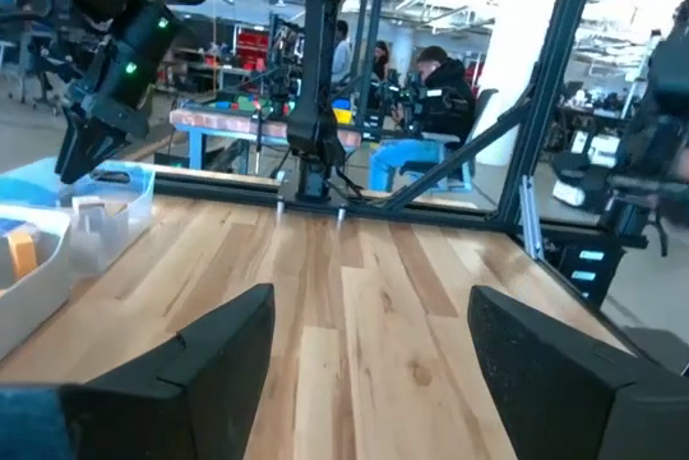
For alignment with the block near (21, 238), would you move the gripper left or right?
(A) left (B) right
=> A
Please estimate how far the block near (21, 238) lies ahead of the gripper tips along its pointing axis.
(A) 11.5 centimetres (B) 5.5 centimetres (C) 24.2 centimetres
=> C
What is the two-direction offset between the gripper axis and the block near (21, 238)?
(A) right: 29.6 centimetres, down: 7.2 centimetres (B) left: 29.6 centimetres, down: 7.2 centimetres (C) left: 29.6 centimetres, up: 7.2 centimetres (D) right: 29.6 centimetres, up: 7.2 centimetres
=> B
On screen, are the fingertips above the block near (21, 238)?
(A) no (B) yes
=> A
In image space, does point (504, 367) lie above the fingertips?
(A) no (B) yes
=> A
